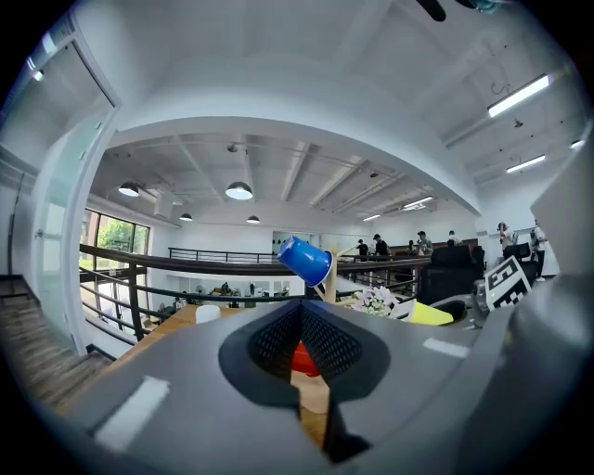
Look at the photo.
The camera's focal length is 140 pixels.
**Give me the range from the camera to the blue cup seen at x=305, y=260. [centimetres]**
21.4 cm.

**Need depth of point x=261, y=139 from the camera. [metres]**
2.878 m.

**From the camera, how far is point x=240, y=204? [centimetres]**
626.3 cm.

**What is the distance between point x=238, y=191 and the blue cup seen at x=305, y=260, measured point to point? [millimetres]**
2562 mm.

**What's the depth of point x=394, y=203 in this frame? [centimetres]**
549.5 cm.

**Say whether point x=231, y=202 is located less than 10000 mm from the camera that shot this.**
Yep.

